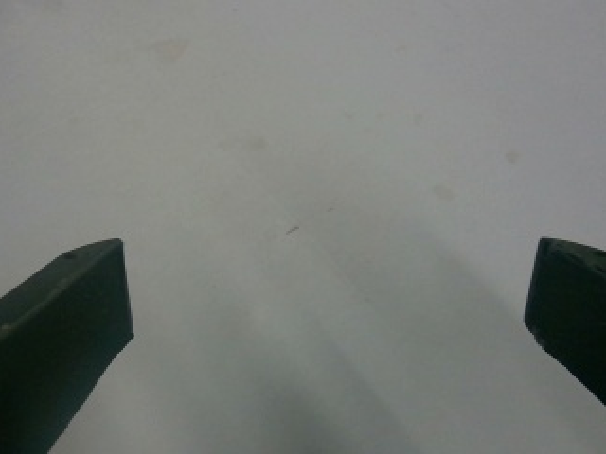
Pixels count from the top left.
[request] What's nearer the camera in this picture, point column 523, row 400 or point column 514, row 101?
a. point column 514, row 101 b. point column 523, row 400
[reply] b. point column 523, row 400
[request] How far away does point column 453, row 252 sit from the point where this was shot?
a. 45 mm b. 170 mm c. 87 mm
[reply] b. 170 mm
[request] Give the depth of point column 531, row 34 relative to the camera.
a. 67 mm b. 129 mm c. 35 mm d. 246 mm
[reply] d. 246 mm
